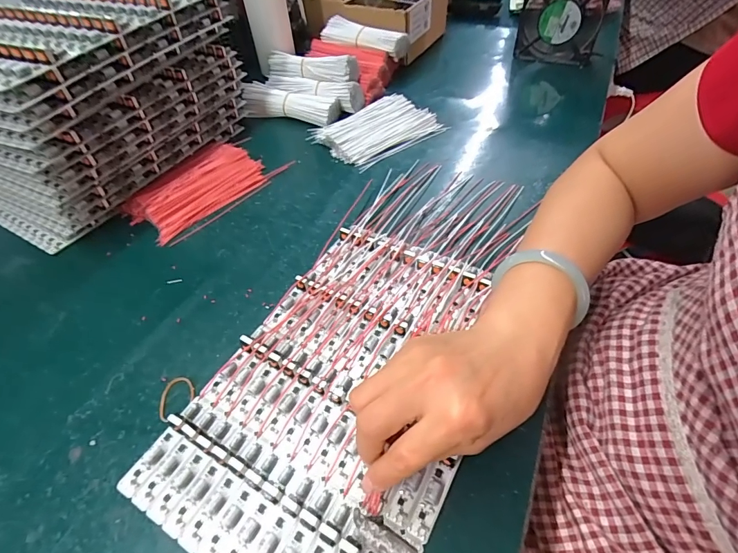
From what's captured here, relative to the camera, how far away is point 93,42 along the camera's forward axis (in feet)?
1.171

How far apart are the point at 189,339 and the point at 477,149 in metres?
0.400

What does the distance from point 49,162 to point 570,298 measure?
1.492 ft

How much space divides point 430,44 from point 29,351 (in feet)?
2.438

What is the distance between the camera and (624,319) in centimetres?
35.3

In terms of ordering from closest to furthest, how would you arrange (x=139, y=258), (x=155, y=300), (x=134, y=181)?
(x=155, y=300) → (x=139, y=258) → (x=134, y=181)

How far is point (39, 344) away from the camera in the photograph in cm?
34.2

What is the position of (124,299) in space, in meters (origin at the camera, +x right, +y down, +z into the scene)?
(-0.234, 0.022, 0.373)

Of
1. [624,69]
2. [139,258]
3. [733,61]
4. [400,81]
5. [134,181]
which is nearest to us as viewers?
[733,61]

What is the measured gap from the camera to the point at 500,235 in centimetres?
40.1

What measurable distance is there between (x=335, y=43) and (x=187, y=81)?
0.959 feet

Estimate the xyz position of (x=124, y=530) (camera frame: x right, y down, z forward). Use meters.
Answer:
(-0.155, 0.161, 0.247)

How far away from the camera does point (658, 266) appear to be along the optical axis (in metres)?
0.448

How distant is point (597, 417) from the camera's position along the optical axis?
33.6cm

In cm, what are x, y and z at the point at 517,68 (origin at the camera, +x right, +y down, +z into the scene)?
(24.8, -34.7, 65.1)

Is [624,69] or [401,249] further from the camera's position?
[624,69]

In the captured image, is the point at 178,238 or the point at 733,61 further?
the point at 178,238

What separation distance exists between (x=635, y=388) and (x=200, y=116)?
1.823 ft

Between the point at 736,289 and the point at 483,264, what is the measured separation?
0.631 ft

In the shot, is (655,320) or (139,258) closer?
(655,320)

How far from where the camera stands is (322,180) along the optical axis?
19.26 inches

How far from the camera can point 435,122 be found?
550 millimetres

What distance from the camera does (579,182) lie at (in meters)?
0.334
